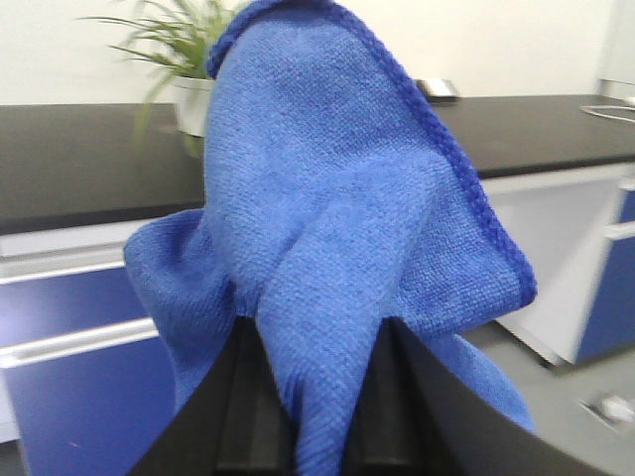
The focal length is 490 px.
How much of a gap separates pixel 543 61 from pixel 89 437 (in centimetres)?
197.6

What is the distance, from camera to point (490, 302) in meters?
0.122

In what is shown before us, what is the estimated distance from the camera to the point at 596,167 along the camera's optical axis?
120.3 cm

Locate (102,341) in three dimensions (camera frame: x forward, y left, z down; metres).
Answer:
(0.833, 0.357, 0.198)

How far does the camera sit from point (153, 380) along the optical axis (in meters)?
0.907

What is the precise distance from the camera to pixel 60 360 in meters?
0.808

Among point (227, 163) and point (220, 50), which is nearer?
point (227, 163)

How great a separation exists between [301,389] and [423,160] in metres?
0.065

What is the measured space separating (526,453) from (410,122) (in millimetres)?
82

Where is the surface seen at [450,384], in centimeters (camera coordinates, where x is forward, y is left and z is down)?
(8.4, -2.3, 2.7)

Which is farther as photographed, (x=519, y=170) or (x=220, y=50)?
(x=519, y=170)

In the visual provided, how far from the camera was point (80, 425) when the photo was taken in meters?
0.880

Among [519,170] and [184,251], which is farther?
[519,170]

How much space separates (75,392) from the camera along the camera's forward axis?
0.846 metres

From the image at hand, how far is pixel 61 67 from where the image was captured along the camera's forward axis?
131.9 centimetres

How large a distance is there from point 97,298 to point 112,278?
0.137ft

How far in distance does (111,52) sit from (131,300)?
846 mm

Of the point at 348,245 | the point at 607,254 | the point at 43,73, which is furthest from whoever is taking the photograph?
the point at 607,254

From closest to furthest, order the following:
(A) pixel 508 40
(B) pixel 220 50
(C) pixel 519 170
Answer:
(B) pixel 220 50, (C) pixel 519 170, (A) pixel 508 40

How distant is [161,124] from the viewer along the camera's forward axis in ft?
3.780

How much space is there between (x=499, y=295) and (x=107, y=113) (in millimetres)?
1272

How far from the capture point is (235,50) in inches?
5.25

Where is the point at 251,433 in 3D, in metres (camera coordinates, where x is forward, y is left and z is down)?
(0.078, 0.010, 0.033)
